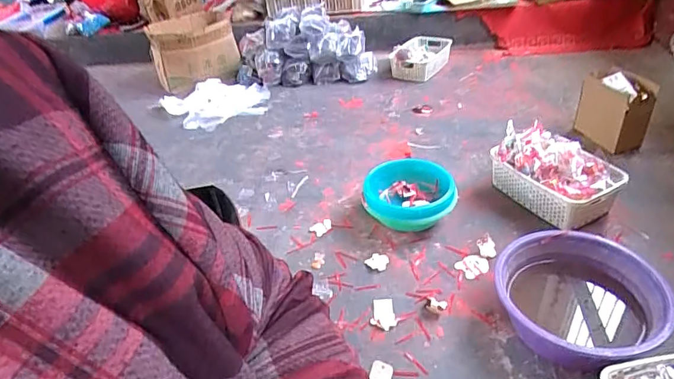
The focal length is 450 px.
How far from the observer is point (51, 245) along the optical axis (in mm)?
149

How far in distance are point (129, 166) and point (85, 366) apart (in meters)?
0.07

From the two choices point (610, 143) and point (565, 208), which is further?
point (610, 143)

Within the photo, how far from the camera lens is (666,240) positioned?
1025 mm

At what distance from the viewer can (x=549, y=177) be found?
1.07 meters

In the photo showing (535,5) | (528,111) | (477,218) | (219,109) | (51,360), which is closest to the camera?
(51,360)

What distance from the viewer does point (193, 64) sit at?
232.7 cm

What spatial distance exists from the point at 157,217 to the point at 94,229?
1.21 inches

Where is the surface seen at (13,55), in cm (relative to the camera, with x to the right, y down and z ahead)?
(-12.3, -5.1, 16.9)

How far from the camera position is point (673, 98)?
1.54 meters

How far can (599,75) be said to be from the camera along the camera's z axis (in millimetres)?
1343

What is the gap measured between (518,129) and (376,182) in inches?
16.23

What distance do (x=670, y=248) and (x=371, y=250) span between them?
67.5 cm

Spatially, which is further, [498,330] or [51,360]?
[498,330]

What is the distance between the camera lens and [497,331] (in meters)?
0.89

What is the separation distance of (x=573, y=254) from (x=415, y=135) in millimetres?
699

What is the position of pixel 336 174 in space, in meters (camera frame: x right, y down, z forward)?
(-0.003, -0.047, 1.379)

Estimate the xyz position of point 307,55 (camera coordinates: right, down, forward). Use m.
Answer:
(-0.137, -0.610, 2.037)

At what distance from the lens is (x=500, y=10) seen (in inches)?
76.84

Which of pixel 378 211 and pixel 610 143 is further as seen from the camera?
pixel 610 143

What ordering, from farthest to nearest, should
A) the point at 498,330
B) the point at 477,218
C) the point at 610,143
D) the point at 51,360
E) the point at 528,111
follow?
the point at 528,111
the point at 610,143
the point at 477,218
the point at 498,330
the point at 51,360

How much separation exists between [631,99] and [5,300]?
1.43 metres

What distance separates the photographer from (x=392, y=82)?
1.84 metres
